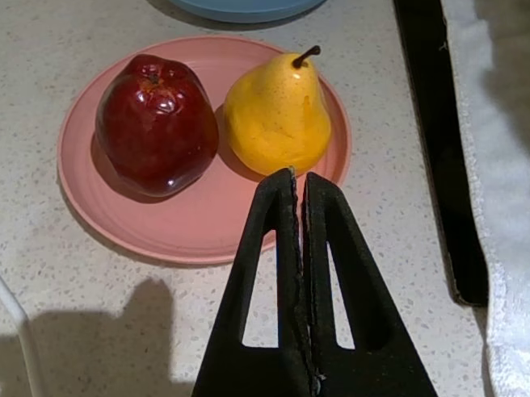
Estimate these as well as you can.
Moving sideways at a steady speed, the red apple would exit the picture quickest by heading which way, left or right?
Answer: Left
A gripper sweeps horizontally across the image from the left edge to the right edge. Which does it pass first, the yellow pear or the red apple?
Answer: The red apple
